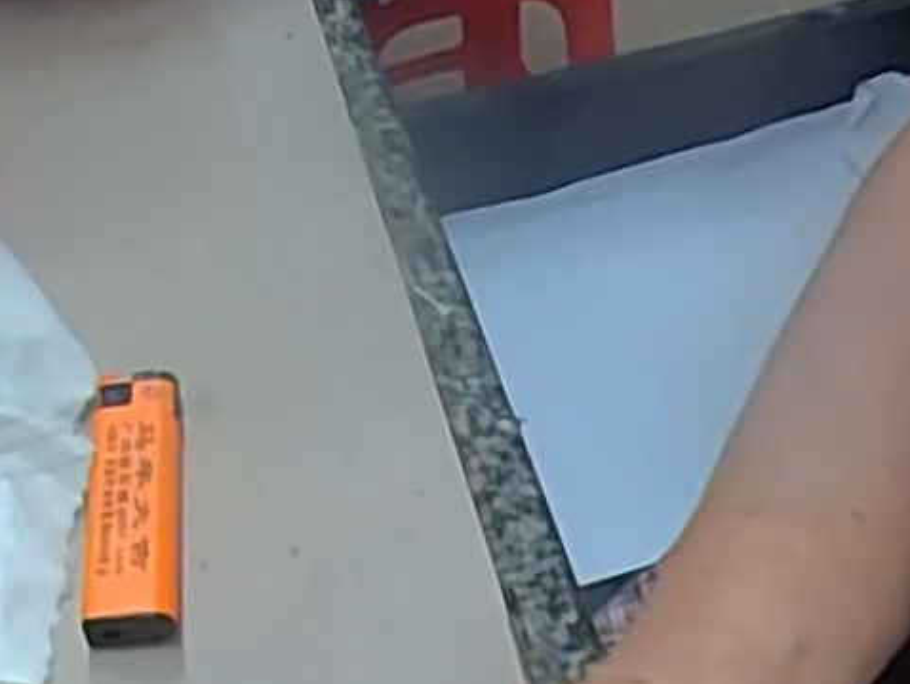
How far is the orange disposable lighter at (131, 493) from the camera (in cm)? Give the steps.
Opposite edges: (133, 374), (130, 647)
Actual span ≈ 7.2 cm
Apparent span = √((133 − 130)² + (647 − 374)²) = 273 px
Focal length ≈ 1330 px
Depth = focal length × actual span ÷ apparent span = 1330 × 7.2 ÷ 273 = 35.1 cm
